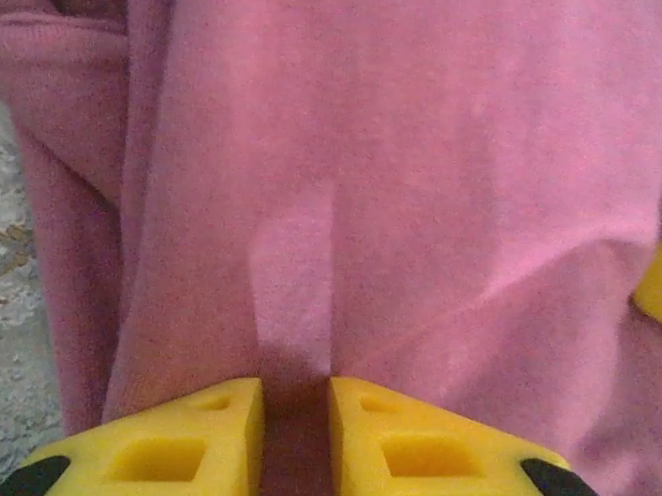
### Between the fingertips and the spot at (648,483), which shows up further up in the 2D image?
The fingertips.

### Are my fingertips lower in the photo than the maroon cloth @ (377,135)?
Yes.

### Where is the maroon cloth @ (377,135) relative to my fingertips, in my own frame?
Right 0.015 m, up 0.042 m and forward 0.024 m.

